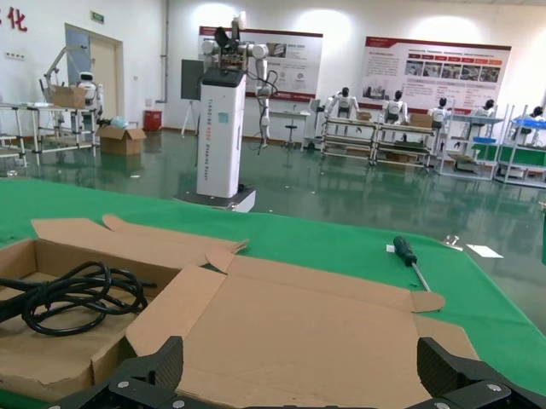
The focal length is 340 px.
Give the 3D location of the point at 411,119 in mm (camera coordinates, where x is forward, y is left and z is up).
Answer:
(5785, -2377, 1513)

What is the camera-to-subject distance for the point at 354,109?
19.665 feet

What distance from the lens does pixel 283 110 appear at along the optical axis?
6527 mm

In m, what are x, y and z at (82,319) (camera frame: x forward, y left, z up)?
(0.404, 0.235, -0.139)

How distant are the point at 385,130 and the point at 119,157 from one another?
4378mm

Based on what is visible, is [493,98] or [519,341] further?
[493,98]

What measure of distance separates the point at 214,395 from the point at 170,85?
7398mm

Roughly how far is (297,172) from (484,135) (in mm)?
3400

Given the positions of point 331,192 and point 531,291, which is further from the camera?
point 331,192

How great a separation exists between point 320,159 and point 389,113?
56.35 inches

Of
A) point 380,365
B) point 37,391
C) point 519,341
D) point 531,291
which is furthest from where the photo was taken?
point 531,291

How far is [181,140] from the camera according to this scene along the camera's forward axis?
257.87 inches

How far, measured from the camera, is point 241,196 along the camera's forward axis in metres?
2.752

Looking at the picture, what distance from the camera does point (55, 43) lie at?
488.6 centimetres

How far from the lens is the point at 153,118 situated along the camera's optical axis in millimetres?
6642

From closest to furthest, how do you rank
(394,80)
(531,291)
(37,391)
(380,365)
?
1. (37,391)
2. (380,365)
3. (531,291)
4. (394,80)

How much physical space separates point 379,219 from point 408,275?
2.898 m

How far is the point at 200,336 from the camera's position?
344 mm

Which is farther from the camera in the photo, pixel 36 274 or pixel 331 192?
pixel 331 192

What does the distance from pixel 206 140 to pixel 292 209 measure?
1.284m

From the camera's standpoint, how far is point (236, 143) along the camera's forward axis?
100.49 inches

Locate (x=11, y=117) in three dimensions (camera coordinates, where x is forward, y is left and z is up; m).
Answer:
(4.438, 3.539, 1.204)

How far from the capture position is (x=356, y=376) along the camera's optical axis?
0.319 metres
